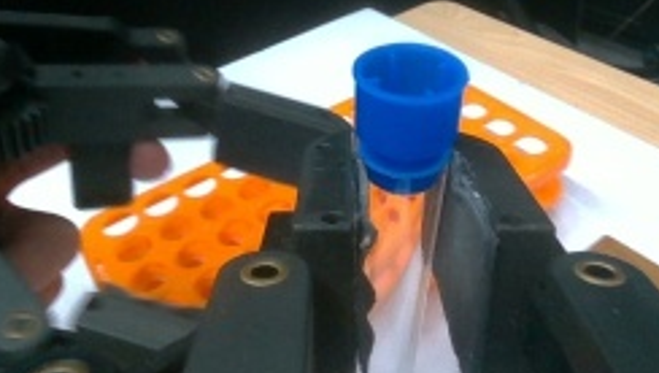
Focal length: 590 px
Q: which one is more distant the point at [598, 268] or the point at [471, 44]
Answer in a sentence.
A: Of the point at [598, 268] and the point at [471, 44], the more remote from the camera is the point at [471, 44].
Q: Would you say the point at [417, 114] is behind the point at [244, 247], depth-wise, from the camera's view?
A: no
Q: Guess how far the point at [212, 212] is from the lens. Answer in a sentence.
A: From the lens, the point at [212, 212] is about 0.313 m away.
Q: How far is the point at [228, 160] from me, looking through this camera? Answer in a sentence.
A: The point at [228, 160] has a depth from the camera of 0.172 m.
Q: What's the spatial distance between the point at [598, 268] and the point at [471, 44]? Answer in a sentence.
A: Between the point at [598, 268] and the point at [471, 44], the distance is 0.505 m.
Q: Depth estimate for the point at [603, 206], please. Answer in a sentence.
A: The estimated depth of the point at [603, 206] from the camera is 0.341 m.
